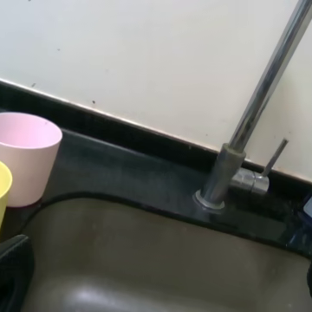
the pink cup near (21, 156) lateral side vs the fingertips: left
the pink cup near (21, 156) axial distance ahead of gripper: 17.2cm
